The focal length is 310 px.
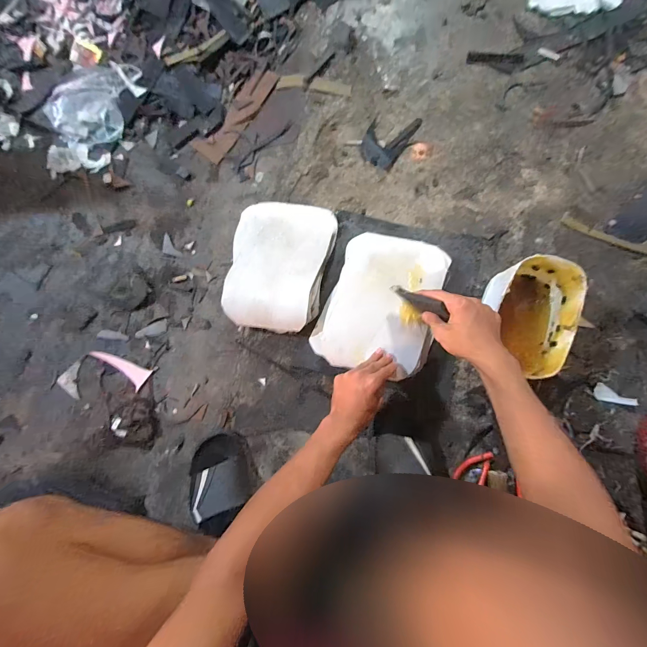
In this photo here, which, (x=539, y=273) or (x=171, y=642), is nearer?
(x=171, y=642)

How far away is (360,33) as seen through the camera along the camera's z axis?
27.94 inches

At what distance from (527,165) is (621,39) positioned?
0.35 metres

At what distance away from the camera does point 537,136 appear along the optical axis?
668 millimetres

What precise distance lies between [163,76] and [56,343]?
2.269 feet

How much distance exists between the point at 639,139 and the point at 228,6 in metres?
0.98

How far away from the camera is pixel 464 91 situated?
68.6 centimetres

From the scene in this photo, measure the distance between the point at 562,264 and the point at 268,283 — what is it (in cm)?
51.0

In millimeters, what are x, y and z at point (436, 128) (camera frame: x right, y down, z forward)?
(244, -425, 681)

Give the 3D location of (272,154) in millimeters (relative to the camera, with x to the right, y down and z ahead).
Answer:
(-119, -388, 702)

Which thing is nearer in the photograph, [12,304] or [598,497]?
[598,497]

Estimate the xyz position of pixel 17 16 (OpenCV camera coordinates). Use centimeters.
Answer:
(-81.6, -82.0, 78.4)

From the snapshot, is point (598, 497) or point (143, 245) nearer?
point (598, 497)

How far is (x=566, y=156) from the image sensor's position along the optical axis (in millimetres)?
658

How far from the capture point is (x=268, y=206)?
0.64 metres

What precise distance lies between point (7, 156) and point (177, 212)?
1.485 feet

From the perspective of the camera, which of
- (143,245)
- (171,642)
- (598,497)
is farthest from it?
(143,245)

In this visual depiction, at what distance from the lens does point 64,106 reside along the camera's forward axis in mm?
716

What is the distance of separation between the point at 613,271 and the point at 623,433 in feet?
0.99

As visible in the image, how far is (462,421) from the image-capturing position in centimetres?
61.2

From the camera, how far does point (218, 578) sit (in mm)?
309

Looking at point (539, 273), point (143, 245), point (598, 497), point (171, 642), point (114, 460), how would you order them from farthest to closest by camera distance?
point (143, 245)
point (114, 460)
point (539, 273)
point (598, 497)
point (171, 642)

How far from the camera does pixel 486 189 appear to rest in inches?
26.37
